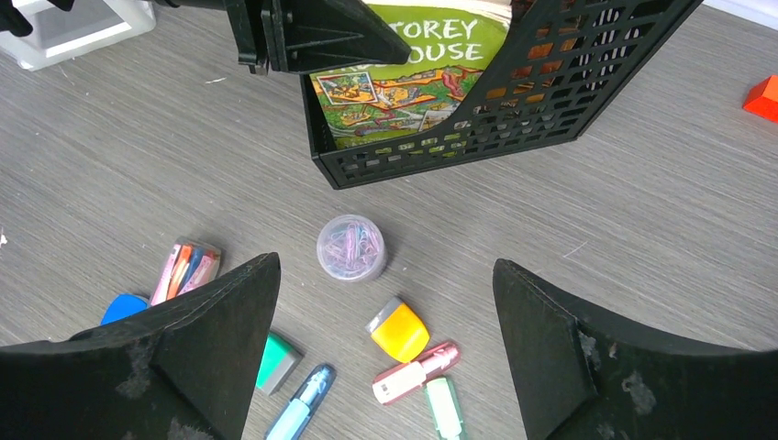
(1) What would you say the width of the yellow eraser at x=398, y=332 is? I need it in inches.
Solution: about 2.0 inches
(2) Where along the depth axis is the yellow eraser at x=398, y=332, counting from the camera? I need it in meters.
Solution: about 0.360 meters
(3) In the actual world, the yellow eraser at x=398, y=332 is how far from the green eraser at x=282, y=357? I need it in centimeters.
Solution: about 11.0 centimeters
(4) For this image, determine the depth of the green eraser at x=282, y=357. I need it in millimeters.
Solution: about 364 millimeters
